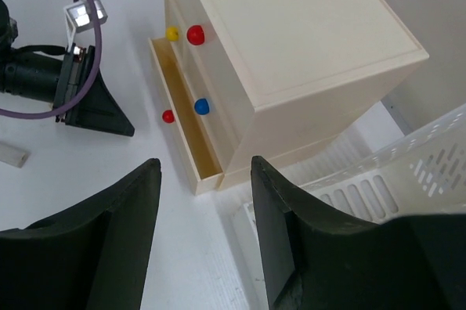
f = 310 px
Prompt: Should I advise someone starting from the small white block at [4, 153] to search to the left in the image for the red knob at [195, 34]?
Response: No

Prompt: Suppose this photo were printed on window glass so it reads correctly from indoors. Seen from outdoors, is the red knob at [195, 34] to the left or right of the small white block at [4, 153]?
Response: Left

